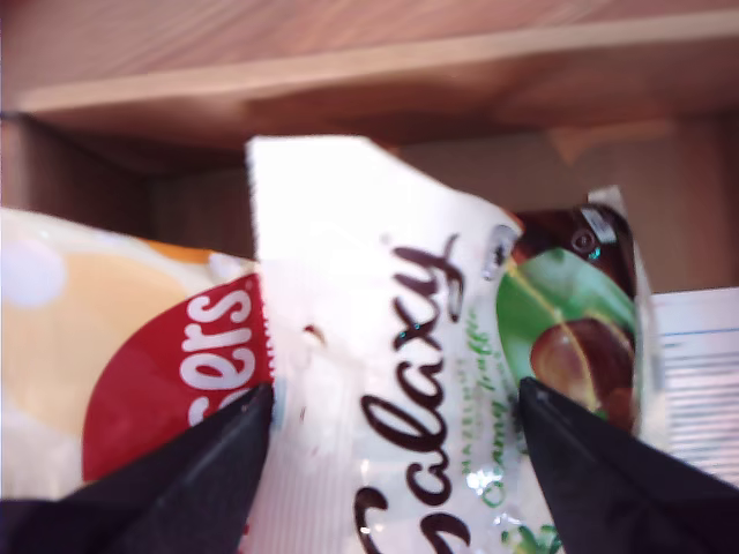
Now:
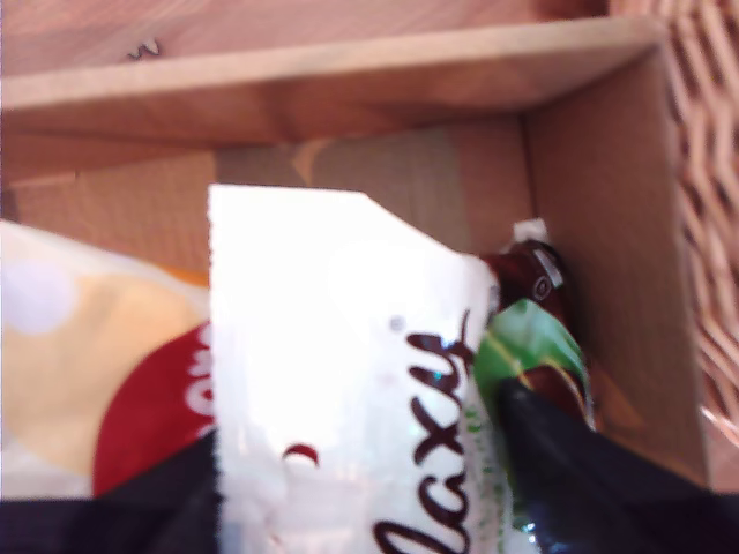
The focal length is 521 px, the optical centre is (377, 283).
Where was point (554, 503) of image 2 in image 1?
on the gripper
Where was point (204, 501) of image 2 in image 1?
on the gripper
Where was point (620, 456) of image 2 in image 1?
on the gripper
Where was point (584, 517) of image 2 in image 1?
on the gripper
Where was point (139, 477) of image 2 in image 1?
on the gripper
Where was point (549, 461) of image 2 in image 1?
on the gripper
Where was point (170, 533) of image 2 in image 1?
on the gripper
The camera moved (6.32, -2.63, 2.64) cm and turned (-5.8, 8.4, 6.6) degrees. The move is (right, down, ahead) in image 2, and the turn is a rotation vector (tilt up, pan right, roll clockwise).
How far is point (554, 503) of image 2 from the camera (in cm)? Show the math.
Same point in image 1: it moves with the camera, so can't triangulate
Depth ~ 9.8 cm
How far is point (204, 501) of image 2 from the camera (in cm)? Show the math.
Same point in image 1: it moves with the camera, so can't triangulate
Depth ~ 8.4 cm
